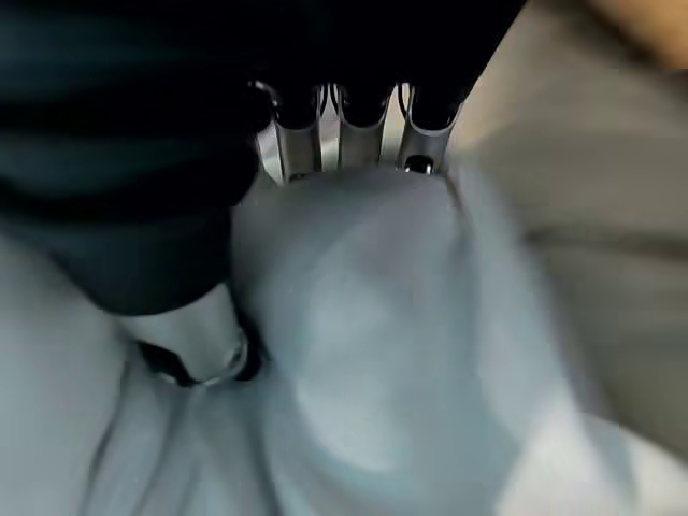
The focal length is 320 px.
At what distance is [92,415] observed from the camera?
0.068m

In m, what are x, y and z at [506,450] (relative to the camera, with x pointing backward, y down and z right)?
(-0.082, 0.046, 0.044)

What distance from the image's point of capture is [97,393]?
0.068 meters

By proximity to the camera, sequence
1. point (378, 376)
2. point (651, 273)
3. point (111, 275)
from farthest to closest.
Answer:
point (651, 273) > point (378, 376) > point (111, 275)

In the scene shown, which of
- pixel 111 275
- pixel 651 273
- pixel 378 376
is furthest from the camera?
pixel 651 273

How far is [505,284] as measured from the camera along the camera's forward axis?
0.097m

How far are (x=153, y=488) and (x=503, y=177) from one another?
0.619 feet

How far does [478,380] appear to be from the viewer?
0.291 feet

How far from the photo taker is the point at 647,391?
0.405ft

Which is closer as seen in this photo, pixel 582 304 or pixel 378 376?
pixel 378 376

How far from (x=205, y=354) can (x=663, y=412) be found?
16.4 cm

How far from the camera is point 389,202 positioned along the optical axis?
10.3cm

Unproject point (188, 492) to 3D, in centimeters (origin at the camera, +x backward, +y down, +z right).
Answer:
(-7.5, 5.1, -3.4)

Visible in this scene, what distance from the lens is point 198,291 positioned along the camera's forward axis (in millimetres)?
68

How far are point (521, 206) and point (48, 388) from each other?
18.7 cm

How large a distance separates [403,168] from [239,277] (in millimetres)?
69

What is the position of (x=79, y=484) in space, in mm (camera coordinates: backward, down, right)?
(-65, 44, -52)

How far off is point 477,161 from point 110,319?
180mm

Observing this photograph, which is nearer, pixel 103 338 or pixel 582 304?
pixel 103 338

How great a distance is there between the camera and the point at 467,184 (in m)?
0.109

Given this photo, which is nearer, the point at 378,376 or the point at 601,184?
the point at 378,376

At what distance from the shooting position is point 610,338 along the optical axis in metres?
0.134
